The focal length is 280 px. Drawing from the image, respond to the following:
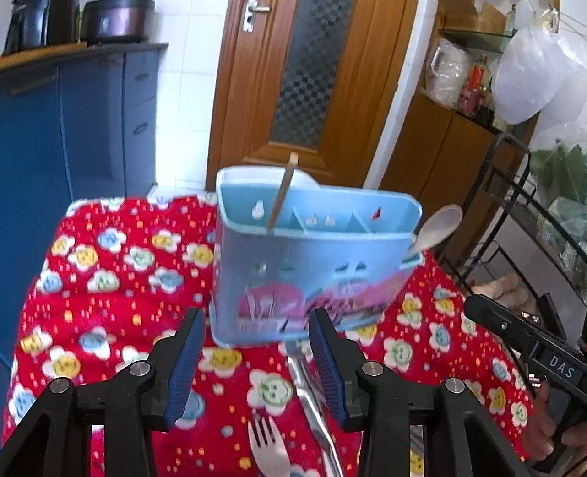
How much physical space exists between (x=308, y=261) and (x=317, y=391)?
11.7 cm

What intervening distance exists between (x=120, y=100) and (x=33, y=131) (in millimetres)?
477

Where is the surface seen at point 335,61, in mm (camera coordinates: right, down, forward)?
(223, -842, 1153)

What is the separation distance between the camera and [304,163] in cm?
146.8

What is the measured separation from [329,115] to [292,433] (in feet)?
4.518

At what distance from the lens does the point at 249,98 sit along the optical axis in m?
1.224

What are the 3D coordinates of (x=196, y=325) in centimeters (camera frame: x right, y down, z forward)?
(-3.6, 3.3, 10.0)

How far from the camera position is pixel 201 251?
340mm

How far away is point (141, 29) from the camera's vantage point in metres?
0.754

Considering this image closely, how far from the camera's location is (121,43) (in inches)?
28.89

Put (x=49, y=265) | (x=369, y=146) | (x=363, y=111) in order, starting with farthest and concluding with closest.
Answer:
(x=369, y=146), (x=363, y=111), (x=49, y=265)

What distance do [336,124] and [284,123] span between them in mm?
263

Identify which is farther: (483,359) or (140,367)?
(483,359)

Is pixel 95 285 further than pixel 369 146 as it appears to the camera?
No

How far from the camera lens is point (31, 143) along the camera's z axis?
37.8 centimetres

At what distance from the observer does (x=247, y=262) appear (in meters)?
0.186

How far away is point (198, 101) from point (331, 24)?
2.454 feet

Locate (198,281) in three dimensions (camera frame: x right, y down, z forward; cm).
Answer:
(-10.5, 4.8, 30.1)

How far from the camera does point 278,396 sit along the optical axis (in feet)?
0.685

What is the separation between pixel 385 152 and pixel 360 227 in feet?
4.431

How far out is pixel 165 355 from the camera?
0.254 ft

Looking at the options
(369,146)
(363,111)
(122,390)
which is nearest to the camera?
(122,390)
